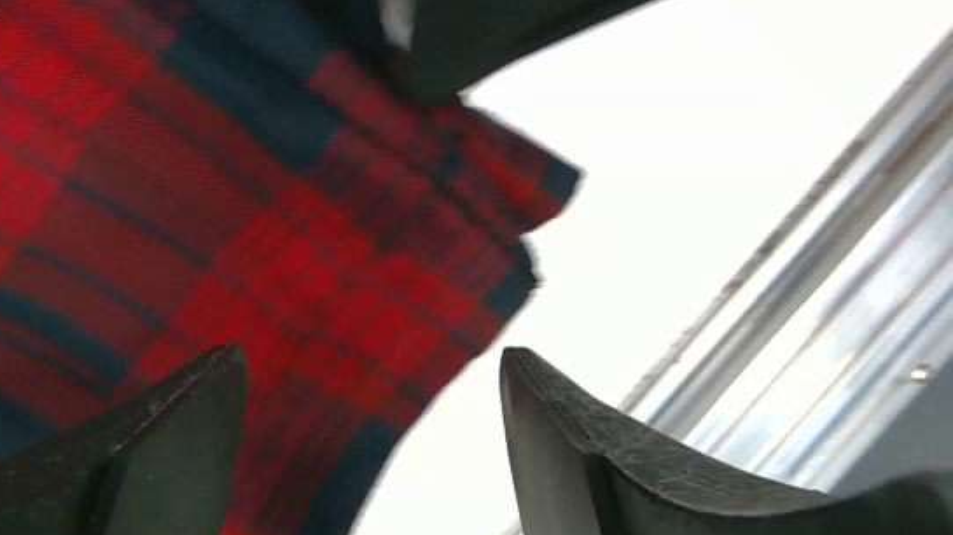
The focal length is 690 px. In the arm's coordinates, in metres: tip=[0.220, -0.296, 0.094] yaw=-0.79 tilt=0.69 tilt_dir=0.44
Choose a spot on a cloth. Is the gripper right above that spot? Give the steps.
Cloth: pixel (132, 151)
Spot straight below the gripper: (330, 298)
Gap right in the picture ≈ -0.050 m
Gap up in the picture ≈ 0.042 m
Picture right, in the arm's axes = (cos(yaw), sin(yaw)) = (cos(-0.79), sin(-0.79)) = (0.704, -0.710)
Picture up, in the arm's axes = (-sin(yaw), cos(yaw)) = (0.710, 0.704)
Move = gap right × picture right + gap up × picture up = -0.050 × (0.704, -0.710) + 0.042 × (0.710, 0.704) = (-0.005, 0.065) m
Goal = tip + move = (0.220, -0.296) + (-0.005, 0.065) = (0.215, -0.231) m
Distance to move = √((-0.005)² + 0.065²) = 0.065 m
Lined up (within 0.02 m)? 0.065 ≥ 0.02, so no
